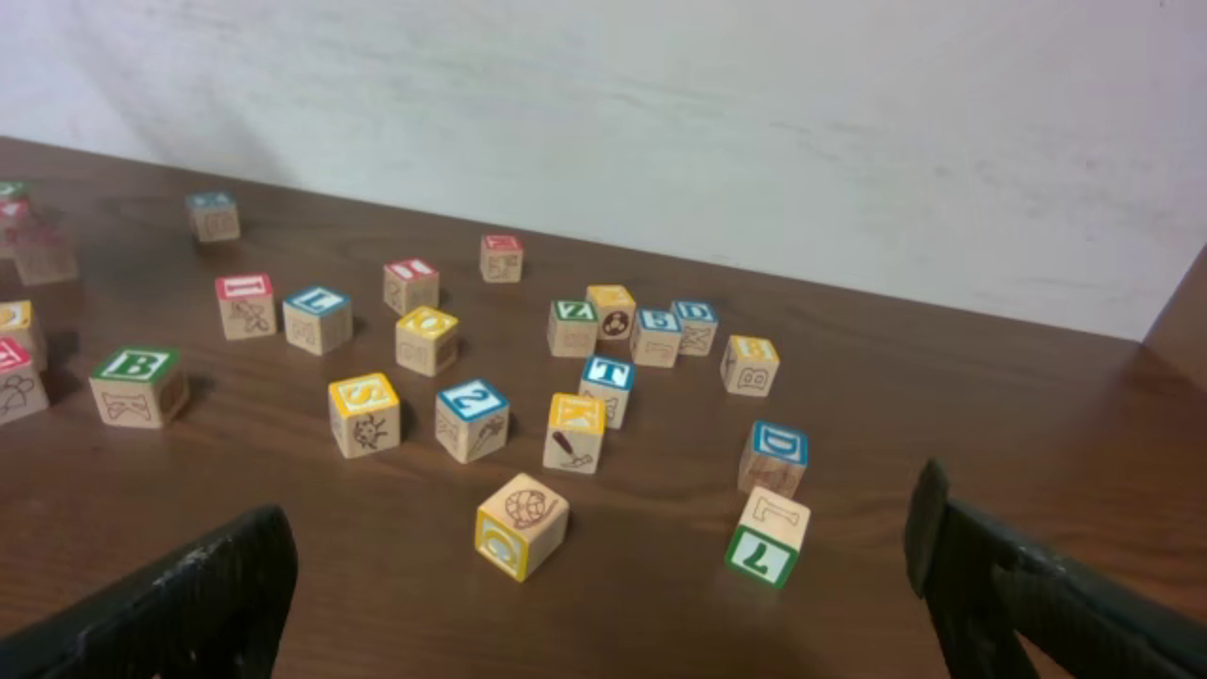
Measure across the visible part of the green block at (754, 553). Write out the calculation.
True span ≈ 3.0 cm
Opposite edges: (730, 543), (790, 570)
Span in pixels = √((790 − 730)² + (570 − 543)²) = 66 px
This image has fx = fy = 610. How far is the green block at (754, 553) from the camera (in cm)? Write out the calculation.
Distance = focal length × true span / span in pixels = 610 × 3.0 / 66 = 27.7 cm
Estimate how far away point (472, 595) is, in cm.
26.8
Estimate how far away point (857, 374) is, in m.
0.487
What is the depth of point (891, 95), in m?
0.534
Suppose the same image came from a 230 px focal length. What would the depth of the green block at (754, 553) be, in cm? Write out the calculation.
Distance = focal length × true span / span in pixels = 230 × 3.0 / 66 = 10.5 cm
